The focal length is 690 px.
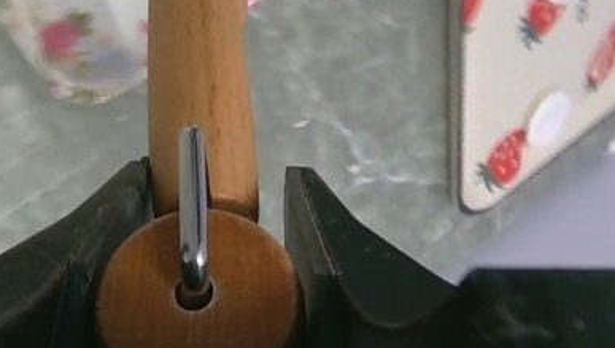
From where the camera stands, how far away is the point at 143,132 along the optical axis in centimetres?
35.0

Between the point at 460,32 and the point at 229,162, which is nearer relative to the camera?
the point at 229,162

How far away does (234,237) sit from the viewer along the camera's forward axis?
0.108 m

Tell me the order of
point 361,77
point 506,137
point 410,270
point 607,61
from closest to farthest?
point 410,270 < point 361,77 < point 506,137 < point 607,61

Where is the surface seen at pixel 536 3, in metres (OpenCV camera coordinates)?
(0.170, -0.128, 0.519)

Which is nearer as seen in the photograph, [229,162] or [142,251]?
[142,251]

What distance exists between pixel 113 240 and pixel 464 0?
0.386 metres

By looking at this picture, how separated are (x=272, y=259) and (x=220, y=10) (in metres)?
0.071

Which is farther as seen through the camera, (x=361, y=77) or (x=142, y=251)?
(x=361, y=77)

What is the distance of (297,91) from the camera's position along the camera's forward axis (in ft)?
1.340

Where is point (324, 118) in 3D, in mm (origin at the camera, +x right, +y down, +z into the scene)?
(10, -36, 437)

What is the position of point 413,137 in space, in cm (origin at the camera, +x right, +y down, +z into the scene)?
(7.6, -2.8, 51.2)

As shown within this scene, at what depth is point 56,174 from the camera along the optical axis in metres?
0.329

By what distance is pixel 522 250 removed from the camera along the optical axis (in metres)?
0.728

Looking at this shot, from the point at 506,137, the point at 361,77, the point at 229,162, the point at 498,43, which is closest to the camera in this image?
the point at 229,162

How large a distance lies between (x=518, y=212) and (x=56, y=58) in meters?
0.521

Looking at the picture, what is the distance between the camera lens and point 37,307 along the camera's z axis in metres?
0.073

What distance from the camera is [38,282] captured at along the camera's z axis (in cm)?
8.3

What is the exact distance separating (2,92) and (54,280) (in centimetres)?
23.5

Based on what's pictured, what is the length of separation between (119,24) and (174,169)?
7.61 inches

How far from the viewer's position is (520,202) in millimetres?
687

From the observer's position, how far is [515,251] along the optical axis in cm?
72.6
